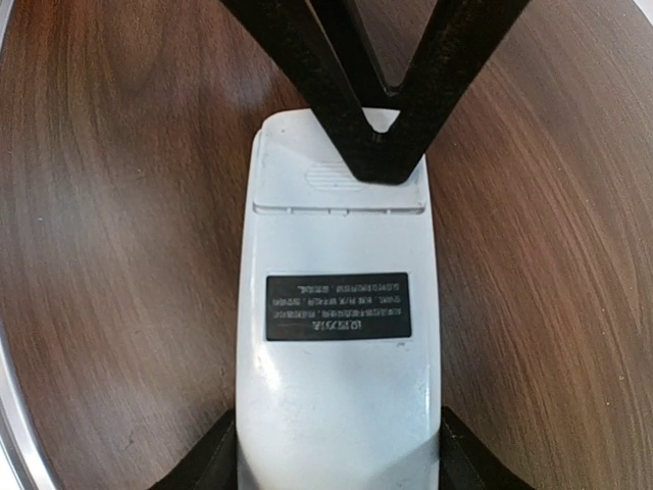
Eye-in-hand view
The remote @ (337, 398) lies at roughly 7.8cm from the camera.
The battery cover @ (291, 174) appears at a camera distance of 9.2cm.
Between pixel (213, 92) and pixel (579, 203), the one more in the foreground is pixel (213, 92).
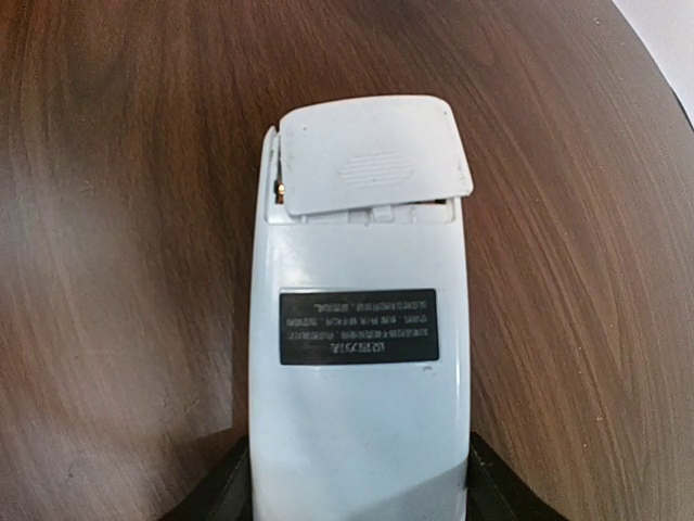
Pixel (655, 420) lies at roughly 16.0cm from the camera.
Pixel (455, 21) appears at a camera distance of 17.8cm.
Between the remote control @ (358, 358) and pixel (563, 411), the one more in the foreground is the remote control @ (358, 358).
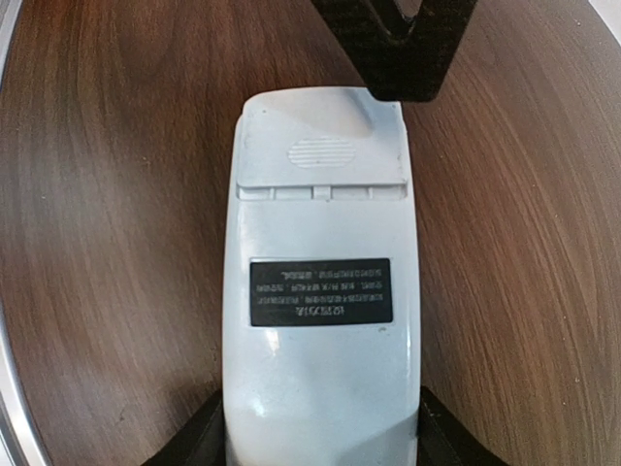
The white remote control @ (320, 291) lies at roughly 8.3cm from the camera.
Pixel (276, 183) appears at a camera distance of 8.9cm.
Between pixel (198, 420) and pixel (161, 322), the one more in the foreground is pixel (198, 420).
